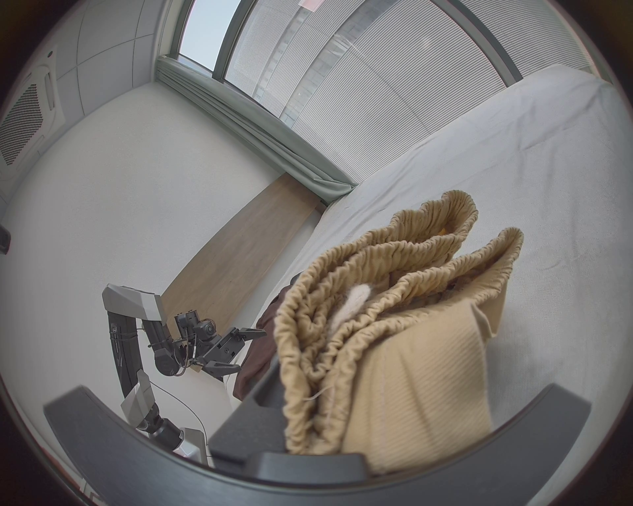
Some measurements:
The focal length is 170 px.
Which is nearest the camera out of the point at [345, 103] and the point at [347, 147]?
Looks like the point at [345, 103].

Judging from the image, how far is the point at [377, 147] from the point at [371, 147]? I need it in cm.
Somewhere around 4.5 cm.

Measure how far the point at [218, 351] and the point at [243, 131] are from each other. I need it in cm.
Roughly 149.9 cm in a straight line.

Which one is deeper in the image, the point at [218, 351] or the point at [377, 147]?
The point at [377, 147] sits farther back.

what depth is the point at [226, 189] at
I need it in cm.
Depth: 108.6 cm.

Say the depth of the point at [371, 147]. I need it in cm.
The point at [371, 147] sits about 105.4 cm away.

